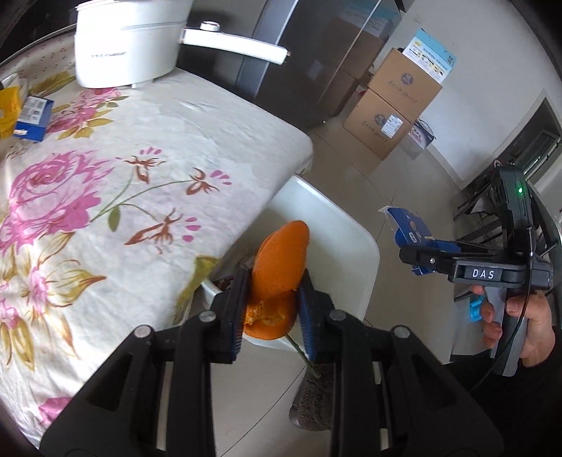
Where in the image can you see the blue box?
[409,229]

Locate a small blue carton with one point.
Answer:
(32, 118)

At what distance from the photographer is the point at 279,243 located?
115 millimetres

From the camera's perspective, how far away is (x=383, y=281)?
65.3cm

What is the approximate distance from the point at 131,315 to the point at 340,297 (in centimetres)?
31.2

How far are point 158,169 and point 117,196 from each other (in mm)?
53

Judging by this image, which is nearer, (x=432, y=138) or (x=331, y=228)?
(x=331, y=228)

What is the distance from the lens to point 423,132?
1648 millimetres

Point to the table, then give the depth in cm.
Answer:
(105, 197), 15.9 cm

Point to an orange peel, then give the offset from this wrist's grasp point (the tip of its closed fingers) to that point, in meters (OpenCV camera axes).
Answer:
(278, 278), offset (0.003, -0.008, -0.031)

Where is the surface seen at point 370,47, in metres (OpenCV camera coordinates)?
(0.436, -0.768, 0.649)

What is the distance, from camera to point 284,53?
0.32 meters

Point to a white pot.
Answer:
(123, 42)

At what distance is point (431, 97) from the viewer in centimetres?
74.3

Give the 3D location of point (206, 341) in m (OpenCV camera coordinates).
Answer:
(-0.023, 0.042, 0.064)

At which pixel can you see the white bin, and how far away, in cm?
[337, 225], 34.9 cm

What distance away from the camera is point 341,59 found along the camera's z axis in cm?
58.0

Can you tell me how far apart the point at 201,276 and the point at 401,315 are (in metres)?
0.73

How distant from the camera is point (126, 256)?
14.2 cm

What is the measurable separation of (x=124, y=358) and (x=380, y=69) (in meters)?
1.30

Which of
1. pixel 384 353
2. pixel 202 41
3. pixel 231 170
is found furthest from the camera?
pixel 202 41

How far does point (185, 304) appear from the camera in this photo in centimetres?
16.5

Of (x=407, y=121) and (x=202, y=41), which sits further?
(x=407, y=121)
